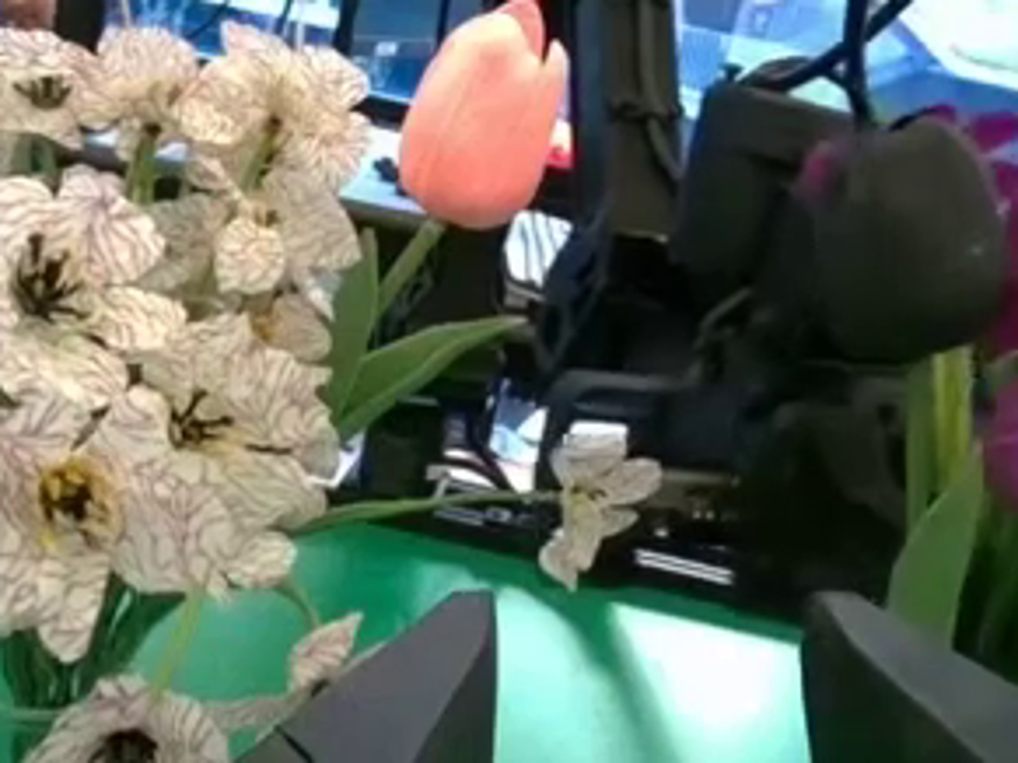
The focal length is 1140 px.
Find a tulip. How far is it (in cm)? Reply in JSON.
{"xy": [491, 85], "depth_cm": 24.7}
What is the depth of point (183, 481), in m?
0.210
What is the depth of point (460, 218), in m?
0.260
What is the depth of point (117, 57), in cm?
22.4
